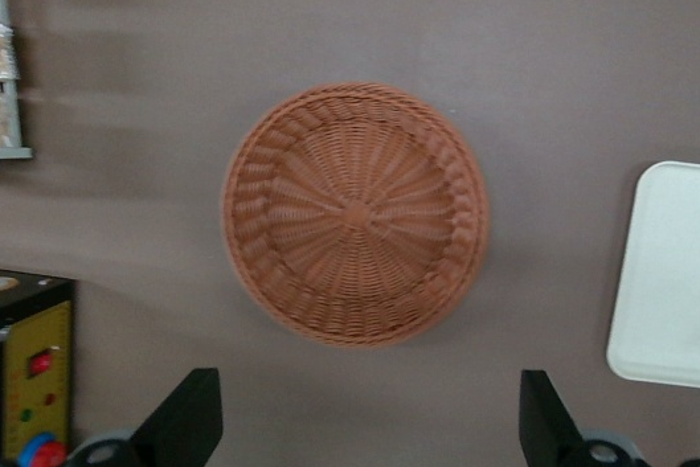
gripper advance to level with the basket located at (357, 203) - 0.441 meters
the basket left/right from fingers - Left: 0.049 meters
